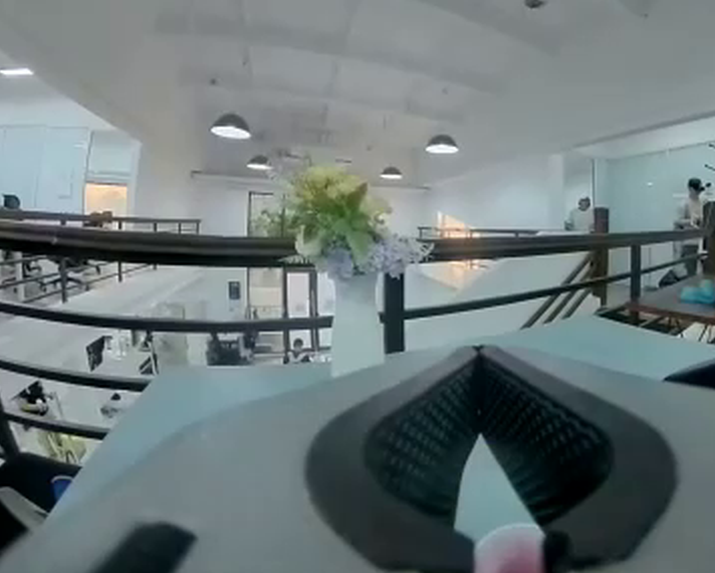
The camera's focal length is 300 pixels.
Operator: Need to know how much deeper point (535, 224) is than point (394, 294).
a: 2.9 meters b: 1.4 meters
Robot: a
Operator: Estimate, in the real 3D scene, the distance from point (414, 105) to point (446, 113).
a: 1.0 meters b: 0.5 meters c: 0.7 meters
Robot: c
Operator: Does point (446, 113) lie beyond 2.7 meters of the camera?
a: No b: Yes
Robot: b
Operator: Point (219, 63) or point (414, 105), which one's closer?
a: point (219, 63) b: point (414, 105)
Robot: a
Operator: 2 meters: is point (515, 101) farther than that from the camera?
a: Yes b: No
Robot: a
